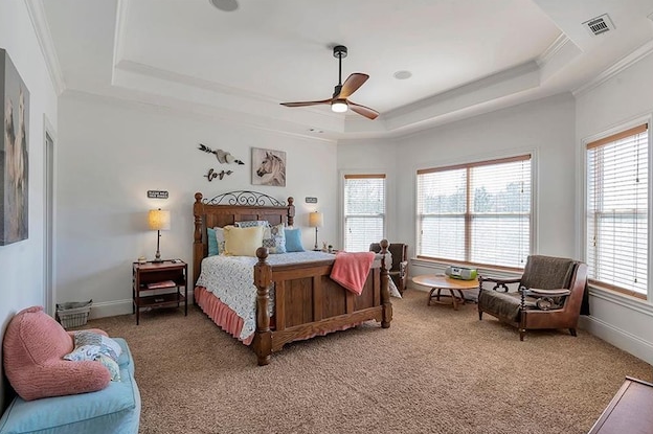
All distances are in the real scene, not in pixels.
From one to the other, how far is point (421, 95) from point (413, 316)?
3.08m

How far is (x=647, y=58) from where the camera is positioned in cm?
295

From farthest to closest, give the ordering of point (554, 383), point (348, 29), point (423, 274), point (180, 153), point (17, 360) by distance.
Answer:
point (423, 274) → point (180, 153) → point (348, 29) → point (554, 383) → point (17, 360)

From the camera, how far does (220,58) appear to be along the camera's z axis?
142 inches

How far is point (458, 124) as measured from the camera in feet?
17.0

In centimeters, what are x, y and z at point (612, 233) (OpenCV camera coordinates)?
(300, 18, 344)

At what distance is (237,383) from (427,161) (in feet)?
14.8

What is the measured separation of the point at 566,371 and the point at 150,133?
17.3 ft

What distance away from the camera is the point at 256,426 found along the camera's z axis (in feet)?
6.71

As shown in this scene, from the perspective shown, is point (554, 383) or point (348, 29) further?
point (348, 29)

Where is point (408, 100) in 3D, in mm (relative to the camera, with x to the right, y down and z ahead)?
(1235, -1746, 4970)

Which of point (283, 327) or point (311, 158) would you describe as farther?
point (311, 158)

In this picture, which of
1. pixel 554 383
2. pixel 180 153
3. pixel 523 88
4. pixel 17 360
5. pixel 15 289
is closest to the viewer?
pixel 17 360

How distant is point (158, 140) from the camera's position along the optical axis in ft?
14.8

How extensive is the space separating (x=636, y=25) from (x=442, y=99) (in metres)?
2.31

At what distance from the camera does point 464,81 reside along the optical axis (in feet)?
14.0

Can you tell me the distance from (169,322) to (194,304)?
71cm

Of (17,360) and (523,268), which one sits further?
(523,268)

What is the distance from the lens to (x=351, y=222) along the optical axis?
6.30m

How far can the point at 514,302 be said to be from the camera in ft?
11.7

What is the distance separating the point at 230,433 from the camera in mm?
1977

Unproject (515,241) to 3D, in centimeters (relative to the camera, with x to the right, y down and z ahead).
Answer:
(266, 34, 464)

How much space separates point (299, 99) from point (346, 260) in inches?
105
